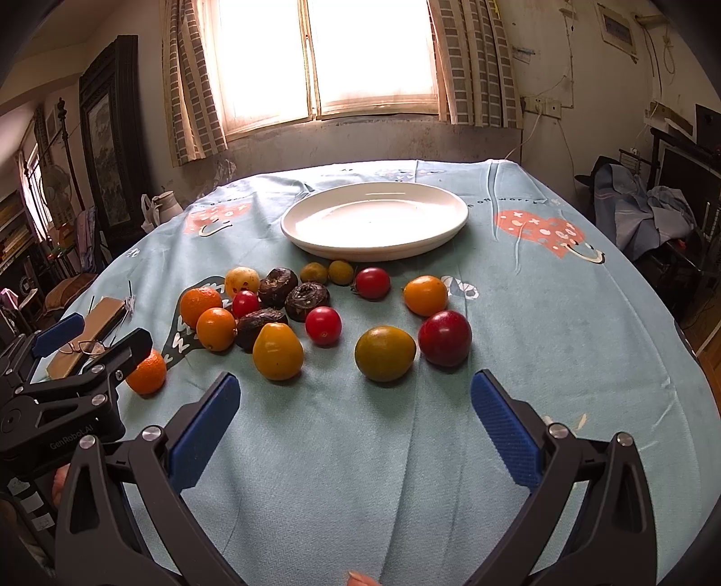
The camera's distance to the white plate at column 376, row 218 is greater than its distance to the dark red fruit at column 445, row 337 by 9 inches.
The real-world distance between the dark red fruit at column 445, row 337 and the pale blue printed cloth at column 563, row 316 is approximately 5 inches.
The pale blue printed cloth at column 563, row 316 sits 8 inches from the camera.
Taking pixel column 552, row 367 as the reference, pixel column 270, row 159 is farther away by 40 inches.
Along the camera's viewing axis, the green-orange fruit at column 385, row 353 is 7 inches out.
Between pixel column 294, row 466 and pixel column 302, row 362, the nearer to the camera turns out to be pixel column 294, row 466.
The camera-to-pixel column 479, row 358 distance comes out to 7 inches.
